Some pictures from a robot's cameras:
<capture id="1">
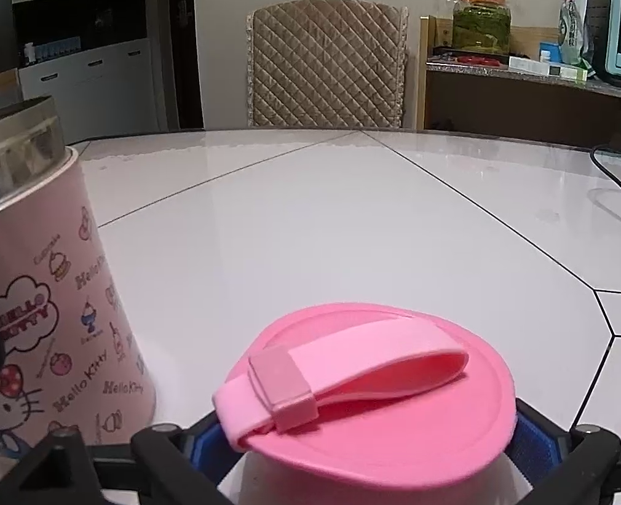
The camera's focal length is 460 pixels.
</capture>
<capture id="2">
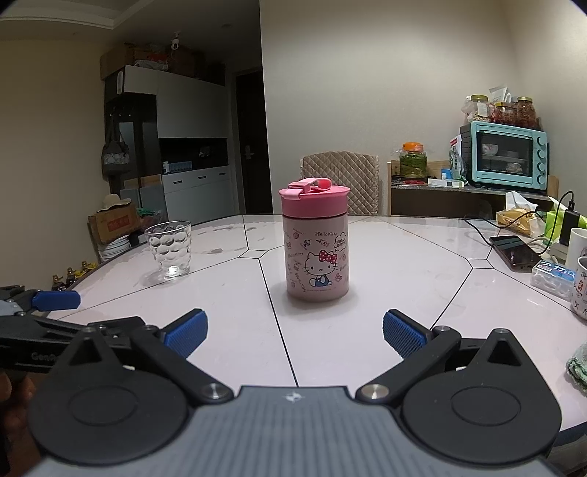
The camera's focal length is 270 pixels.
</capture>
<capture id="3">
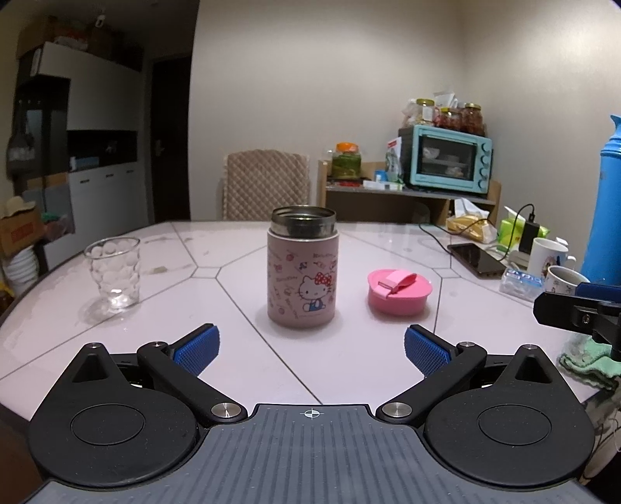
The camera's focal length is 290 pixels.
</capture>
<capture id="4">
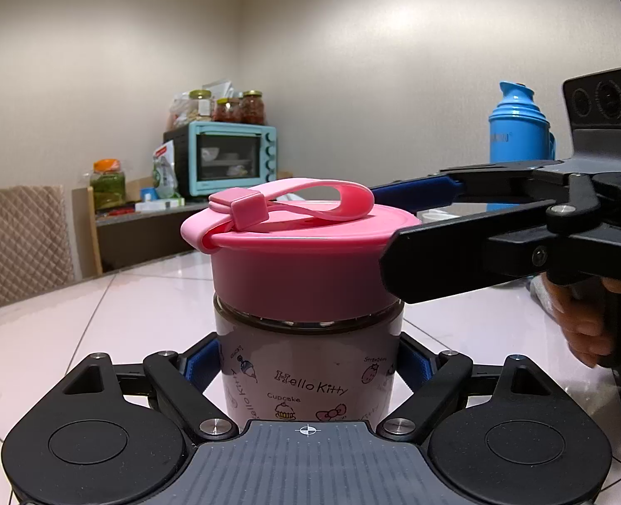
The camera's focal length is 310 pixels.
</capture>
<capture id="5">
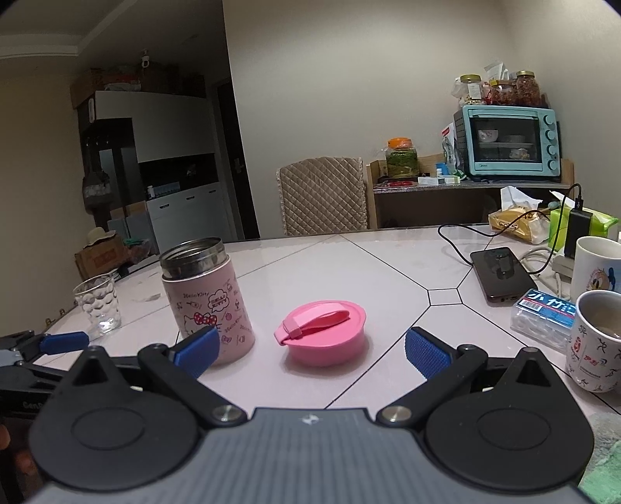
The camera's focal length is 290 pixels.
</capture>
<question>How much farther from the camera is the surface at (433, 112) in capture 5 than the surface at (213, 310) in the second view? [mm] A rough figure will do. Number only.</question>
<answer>808</answer>
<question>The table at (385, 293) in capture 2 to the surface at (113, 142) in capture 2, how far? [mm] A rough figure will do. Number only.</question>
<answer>2478</answer>
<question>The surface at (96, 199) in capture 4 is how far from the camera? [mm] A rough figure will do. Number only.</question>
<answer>905</answer>
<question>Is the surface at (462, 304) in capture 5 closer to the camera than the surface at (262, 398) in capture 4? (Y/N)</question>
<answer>N.</answer>
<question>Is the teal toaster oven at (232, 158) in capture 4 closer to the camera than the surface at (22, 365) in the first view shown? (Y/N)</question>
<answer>N.</answer>
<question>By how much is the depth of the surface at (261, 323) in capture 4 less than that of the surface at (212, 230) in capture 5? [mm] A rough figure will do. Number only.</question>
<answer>2868</answer>
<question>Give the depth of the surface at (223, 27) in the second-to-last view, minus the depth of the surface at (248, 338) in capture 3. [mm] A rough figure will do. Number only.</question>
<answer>969</answer>
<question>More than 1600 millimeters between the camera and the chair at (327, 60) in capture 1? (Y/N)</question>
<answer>N.</answer>
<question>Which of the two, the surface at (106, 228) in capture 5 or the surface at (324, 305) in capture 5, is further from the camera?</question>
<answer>surface at (106, 228) in capture 5</answer>
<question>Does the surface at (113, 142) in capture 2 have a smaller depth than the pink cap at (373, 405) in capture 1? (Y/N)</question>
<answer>N.</answer>
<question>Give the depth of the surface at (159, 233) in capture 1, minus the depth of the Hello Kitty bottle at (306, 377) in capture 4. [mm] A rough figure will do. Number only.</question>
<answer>235</answer>
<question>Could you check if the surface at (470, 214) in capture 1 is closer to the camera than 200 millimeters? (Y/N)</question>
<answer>N.</answer>
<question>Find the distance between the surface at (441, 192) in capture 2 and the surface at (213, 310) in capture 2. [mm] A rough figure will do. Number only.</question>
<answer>1297</answer>
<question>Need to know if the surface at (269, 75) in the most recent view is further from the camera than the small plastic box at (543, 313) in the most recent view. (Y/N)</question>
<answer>Y.</answer>
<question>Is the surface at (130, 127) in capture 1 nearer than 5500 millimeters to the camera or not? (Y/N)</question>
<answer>Y.</answer>
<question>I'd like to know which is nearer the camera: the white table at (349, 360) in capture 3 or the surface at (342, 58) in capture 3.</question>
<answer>white table at (349, 360) in capture 3</answer>
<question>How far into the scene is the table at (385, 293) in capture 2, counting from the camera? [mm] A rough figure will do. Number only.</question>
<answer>344</answer>
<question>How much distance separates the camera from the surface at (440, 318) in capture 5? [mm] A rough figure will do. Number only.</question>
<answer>312</answer>
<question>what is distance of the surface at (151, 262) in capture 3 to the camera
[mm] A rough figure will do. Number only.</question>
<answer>485</answer>
